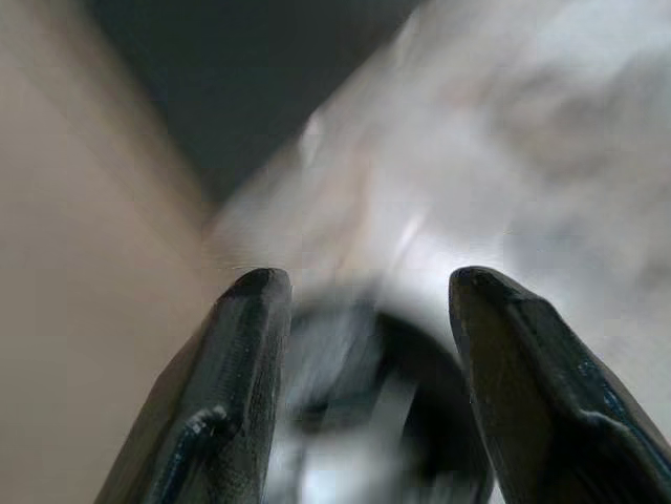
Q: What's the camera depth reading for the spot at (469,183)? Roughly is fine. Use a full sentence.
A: The distance from the camera to the spot at (469,183) is 34 in.
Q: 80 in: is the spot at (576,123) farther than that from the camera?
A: no
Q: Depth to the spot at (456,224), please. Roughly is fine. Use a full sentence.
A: The range from the camera to the spot at (456,224) is 33 in.
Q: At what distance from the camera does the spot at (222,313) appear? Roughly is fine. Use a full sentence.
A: The spot at (222,313) has a depth from the camera of 3 in.
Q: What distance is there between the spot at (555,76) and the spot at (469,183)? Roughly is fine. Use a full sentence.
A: The direct distance between the spot at (555,76) and the spot at (469,183) works out to 13 in.
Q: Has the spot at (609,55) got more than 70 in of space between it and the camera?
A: no
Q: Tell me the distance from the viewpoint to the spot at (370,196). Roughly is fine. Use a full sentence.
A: Measured from the camera, the spot at (370,196) is 34 in away.
